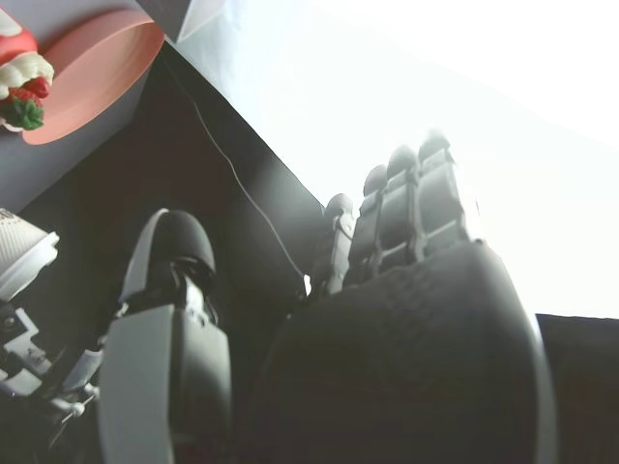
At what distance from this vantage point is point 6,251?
301mm

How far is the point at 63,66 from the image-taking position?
266 millimetres

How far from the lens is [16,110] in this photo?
0.603 feet

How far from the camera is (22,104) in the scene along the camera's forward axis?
18.5cm

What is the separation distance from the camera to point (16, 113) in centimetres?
18.4
